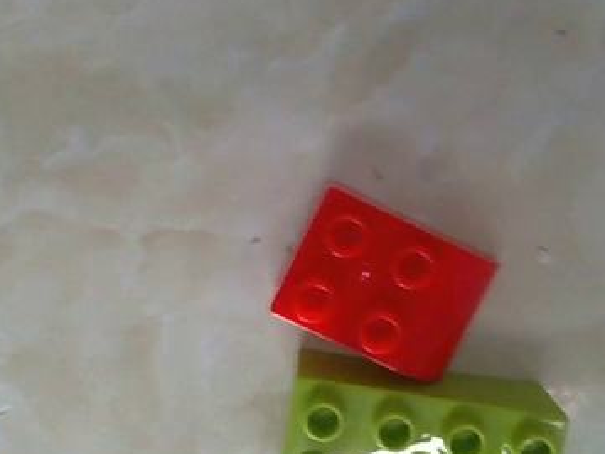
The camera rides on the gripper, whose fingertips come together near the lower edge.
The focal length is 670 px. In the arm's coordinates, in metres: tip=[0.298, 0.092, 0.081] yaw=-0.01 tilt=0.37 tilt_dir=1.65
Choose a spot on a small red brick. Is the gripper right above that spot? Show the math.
Small red brick: pixel (385, 281)
Where the gripper would land: (319, 327)
Error right in the image ≈ 0.014 m
Error up in the image ≈ 0.010 m
Image right, in the arm's axes = (cos(yaw), sin(yaw)) = (cos(-0.01), sin(-0.01)) = (1.000, -0.010)
Image up, in the arm's axes = (-sin(yaw), cos(yaw)) = (0.010, 1.000)
Move = error right * image right + error up * image up = 0.014 * (1.000, -0.010) + 0.010 * (0.010, 1.000) = (0.014, 0.010) m
Target = tip + move = (0.298, 0.092) + (0.014, 0.010) = (0.312, 0.102) m
Distance to move = sqrt(0.014^2 + 0.010^2) = 0.017 m
Lined up (within 0.02 m)? 0.017 < 0.02, so yes
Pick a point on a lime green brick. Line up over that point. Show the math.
Lime green brick: pixel (423, 449)
Where the gripper would land: (319, 327)
Error right in the image ≈ 0.023 m
Error up in the image ≈ -0.029 m
Image right, in the arm's axes = (cos(yaw), sin(yaw)) = (cos(-0.01), sin(-0.01)) = (1.000, -0.010)
Image up, in the arm's axes = (-sin(yaw), cos(yaw)) = (0.010, 1.000)
Move = error right * image right + error up * image up = 0.023 * (1.000, -0.010) + (-0.029) * (0.010, 1.000) = (0.023, -0.029) m
Target = tip + move = (0.298, 0.092) + (0.023, -0.029) = (0.321, 0.063) m
Distance to move = sqrt(0.023^2 + (-0.029)^2) = 0.037 m
Lined up before moving (within 0.02 m)? 0.037 >= 0.02, so no
